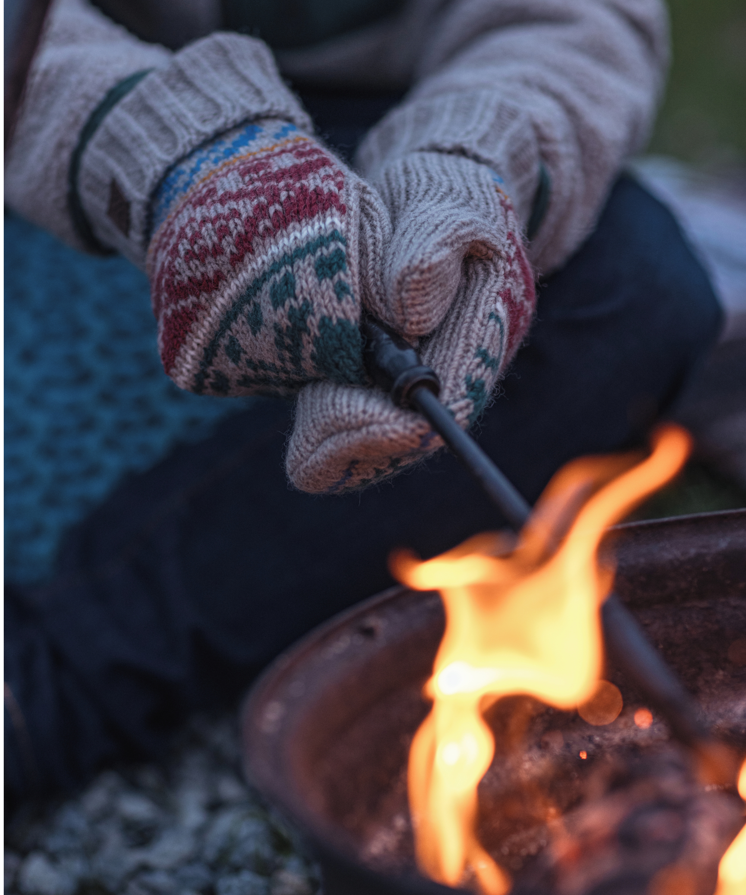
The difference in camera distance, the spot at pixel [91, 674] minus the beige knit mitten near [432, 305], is 286mm.
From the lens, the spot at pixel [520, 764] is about 695mm away.
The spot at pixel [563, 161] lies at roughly 795mm from the camera.
